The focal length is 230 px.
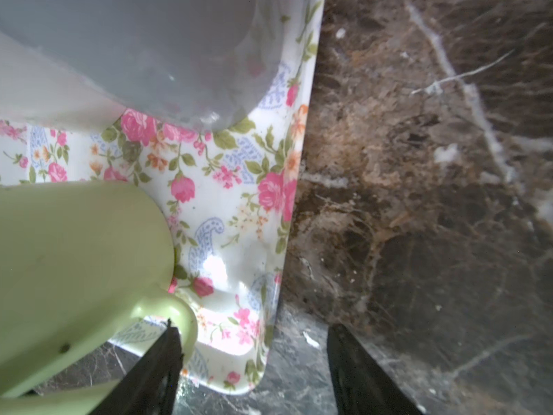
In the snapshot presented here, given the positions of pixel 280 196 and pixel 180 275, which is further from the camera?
pixel 180 275

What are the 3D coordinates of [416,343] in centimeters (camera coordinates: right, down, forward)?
(6.5, 6.0, 11.6)

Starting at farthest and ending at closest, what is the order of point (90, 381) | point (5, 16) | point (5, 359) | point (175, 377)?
point (90, 381)
point (175, 377)
point (5, 359)
point (5, 16)

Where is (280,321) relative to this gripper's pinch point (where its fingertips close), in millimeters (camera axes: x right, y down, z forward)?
(11, 9, 35)

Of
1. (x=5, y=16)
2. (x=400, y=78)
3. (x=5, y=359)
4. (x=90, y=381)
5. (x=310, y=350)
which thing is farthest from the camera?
(x=90, y=381)

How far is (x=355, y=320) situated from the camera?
120mm

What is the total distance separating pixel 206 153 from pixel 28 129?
0.486 feet

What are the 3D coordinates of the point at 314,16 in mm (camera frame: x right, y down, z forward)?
(15, -73, 95)

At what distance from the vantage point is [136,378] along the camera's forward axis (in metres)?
0.063

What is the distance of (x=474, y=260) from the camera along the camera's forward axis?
0.352 feet

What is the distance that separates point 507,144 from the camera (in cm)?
10.1

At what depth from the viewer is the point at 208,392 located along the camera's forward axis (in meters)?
0.145

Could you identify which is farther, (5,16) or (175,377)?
(175,377)

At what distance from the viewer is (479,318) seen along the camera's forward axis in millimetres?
109

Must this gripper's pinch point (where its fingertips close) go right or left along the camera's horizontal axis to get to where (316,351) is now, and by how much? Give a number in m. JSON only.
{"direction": "right", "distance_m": 0.030}

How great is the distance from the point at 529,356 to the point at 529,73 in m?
0.107

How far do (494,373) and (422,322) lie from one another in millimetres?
33

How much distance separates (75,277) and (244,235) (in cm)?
7.3

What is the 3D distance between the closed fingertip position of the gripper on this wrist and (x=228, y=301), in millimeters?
40

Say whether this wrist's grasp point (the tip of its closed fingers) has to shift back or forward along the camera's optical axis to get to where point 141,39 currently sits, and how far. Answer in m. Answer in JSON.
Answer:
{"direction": "back", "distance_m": 0.045}

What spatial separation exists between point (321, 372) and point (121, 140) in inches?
6.68

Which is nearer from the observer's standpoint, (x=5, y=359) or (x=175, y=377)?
(x=5, y=359)

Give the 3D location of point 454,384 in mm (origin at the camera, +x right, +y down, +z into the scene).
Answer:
(80, 76, 114)

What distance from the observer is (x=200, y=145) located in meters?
0.123

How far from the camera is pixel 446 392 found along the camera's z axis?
0.378ft

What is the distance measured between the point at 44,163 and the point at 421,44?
0.770ft

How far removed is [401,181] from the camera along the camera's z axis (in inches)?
4.31
